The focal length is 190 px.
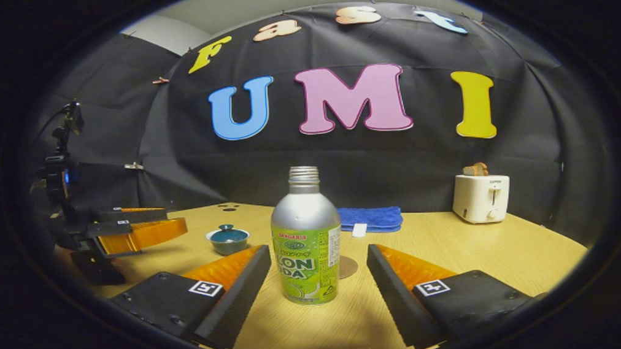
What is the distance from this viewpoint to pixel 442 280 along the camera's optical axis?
0.204 ft

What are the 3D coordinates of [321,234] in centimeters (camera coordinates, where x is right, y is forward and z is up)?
(1.0, 17.7, -6.8)

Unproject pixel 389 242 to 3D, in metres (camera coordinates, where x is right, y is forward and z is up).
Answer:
(0.185, 0.381, -0.180)

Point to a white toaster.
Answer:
(480,197)

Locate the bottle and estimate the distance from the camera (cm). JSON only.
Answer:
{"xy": [305, 239], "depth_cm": 17.4}

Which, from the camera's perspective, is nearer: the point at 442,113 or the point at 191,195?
the point at 442,113

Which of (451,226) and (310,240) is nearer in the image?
(310,240)

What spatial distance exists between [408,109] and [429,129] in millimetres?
103

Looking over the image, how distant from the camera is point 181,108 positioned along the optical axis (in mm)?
675

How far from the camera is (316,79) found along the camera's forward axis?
575 millimetres

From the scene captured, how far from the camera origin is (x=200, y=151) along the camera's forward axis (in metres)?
0.72

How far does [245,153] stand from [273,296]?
25.52 inches

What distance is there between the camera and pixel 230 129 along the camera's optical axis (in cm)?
72.9

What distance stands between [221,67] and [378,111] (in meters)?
0.73

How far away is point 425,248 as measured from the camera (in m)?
0.32

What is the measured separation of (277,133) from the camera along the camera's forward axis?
0.68 m

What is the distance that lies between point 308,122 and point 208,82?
1.737ft

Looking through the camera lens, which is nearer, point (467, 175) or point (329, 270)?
point (329, 270)

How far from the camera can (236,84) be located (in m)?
0.69
